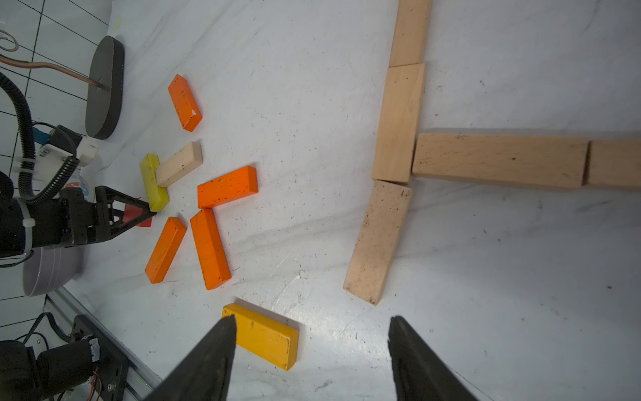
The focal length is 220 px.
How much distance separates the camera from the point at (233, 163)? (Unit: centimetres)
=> Approx. 28.7 cm
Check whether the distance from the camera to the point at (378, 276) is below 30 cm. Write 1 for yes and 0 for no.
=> 1
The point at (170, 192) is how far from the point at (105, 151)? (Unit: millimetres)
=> Approx. 271 mm
